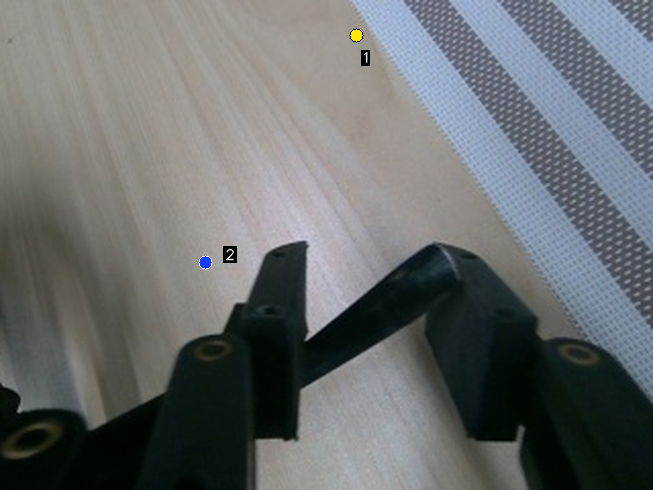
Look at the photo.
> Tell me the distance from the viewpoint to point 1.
16.1 cm
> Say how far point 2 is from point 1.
10.0 cm
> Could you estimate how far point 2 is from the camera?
16.7 cm
